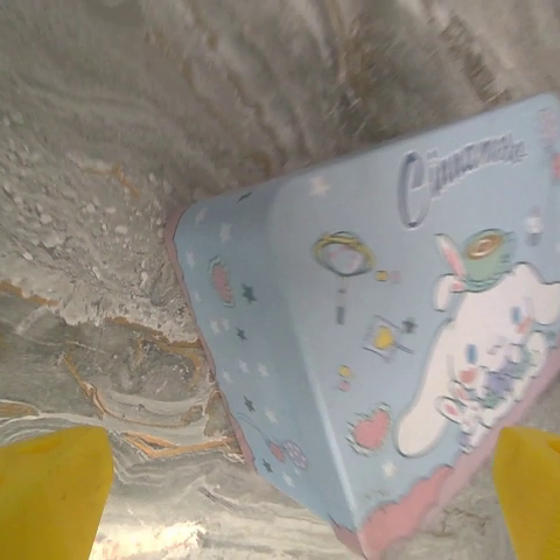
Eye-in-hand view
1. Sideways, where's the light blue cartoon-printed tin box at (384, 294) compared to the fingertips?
Just about 2.5 cm to the right.
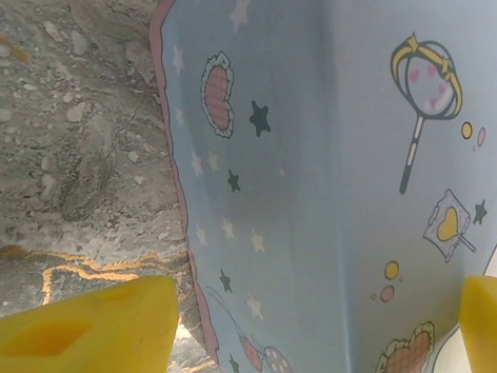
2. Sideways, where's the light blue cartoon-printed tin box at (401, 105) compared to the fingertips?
Just about 1.3 cm to the right.
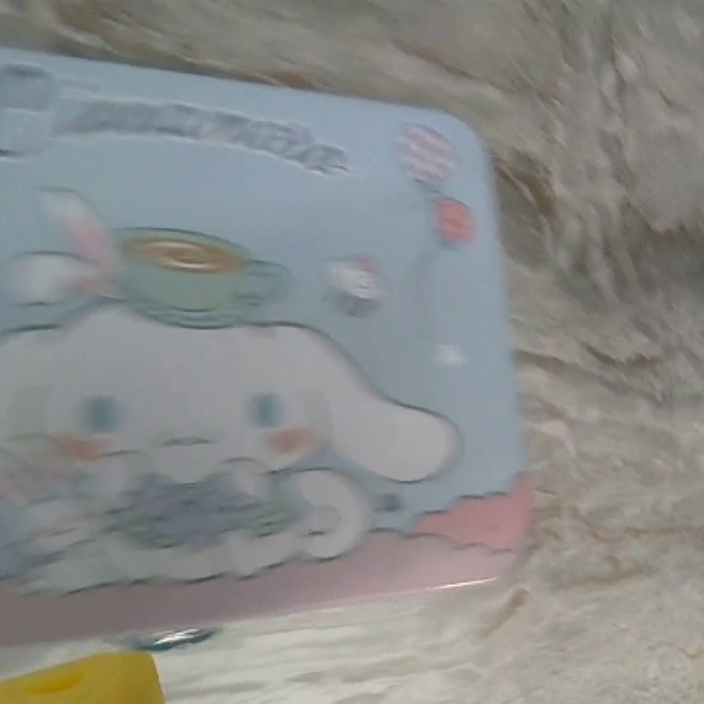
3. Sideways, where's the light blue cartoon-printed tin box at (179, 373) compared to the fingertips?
Just about 5.6 cm to the left.
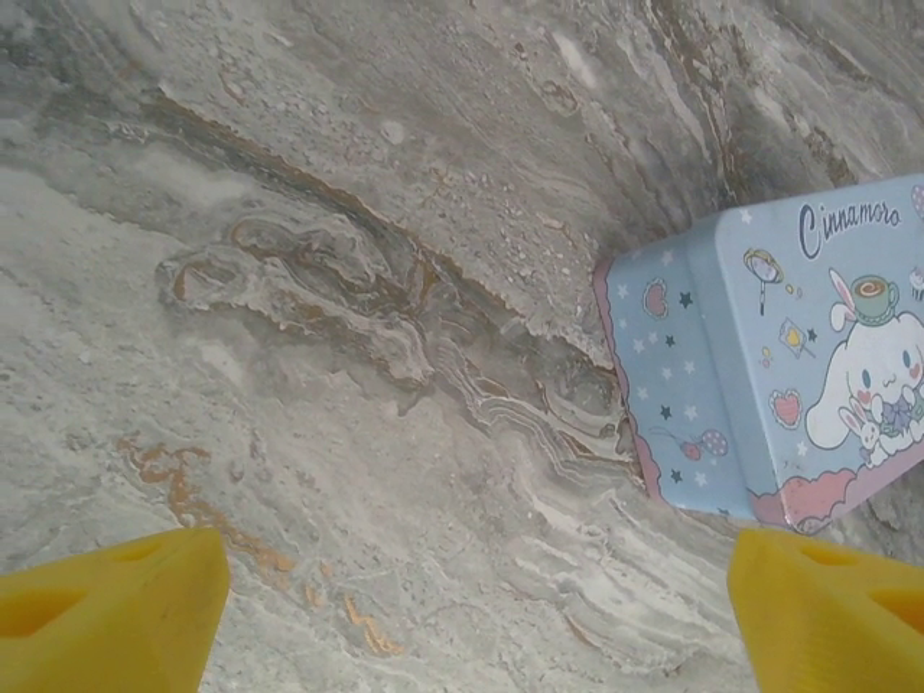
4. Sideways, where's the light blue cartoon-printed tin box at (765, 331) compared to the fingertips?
Just about 11.0 cm to the right.
